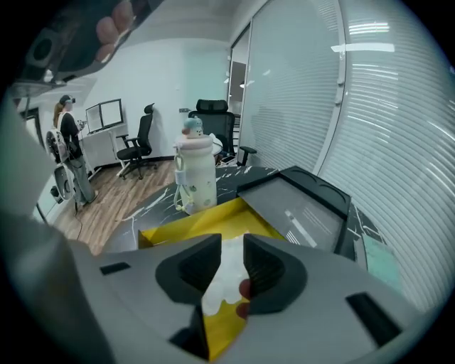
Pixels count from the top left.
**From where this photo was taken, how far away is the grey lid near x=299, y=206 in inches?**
The depth is 7.7 in.

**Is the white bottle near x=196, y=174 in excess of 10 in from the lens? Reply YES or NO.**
NO

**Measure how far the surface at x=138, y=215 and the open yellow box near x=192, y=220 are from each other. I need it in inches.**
They're about 6.2 in apart.

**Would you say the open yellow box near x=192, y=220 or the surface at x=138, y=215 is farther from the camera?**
The surface at x=138, y=215 is further away.

